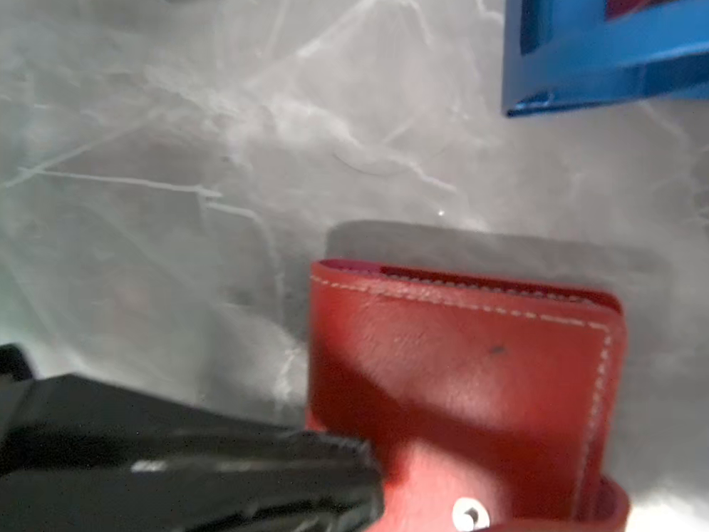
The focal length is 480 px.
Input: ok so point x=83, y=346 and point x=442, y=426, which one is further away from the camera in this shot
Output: Point x=83, y=346.
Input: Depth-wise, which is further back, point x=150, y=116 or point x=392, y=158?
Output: Point x=150, y=116.
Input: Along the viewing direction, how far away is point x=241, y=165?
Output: 5.8 inches.
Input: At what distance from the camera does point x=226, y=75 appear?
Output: 5.8 inches.
